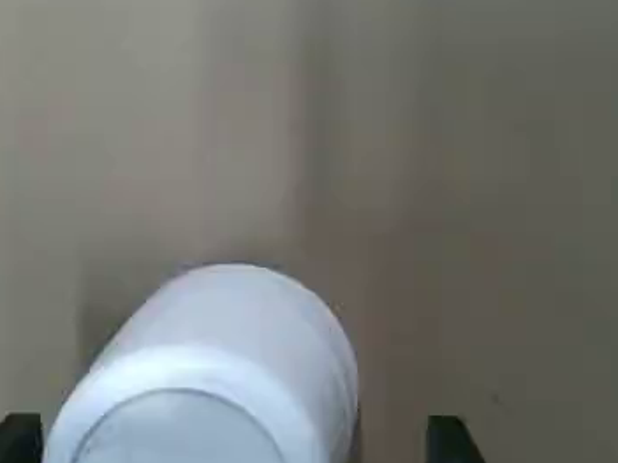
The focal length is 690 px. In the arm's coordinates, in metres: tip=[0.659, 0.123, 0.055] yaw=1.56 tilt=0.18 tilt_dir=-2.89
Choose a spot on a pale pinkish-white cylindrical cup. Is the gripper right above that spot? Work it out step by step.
Pale pinkish-white cylindrical cup: pixel (201, 453)
Spot straight below the gripper: (239, 435)
Gap right in the image ≈ -0.003 m
Gap up in the image ≈ 0.005 m (measured in the arm's xy plane; from this camera angle, the point appears below the landing spot)
Image right, in the arm's axes = (cos(yaw), sin(yaw)) = (cos(1.56), sin(1.56)) = (0.011, 1.000)
Image up, in the arm's axes = (-sin(yaw), cos(yaw)) = (-1.000, 0.011)
Move = gap right × image right + gap up × image up = -0.003 × (0.011, 1.000) + 0.005 × (-1.000, 0.011) = (-0.005, -0.003) m
Target = tip + move = (0.659, 0.123) + (-0.005, -0.003) = (0.654, 0.120) m
Distance to move = √((-0.005)² + (-0.003)²) = 0.006 m
Lined up (within 0.02 m)? 0.006 < 0.02, so yes
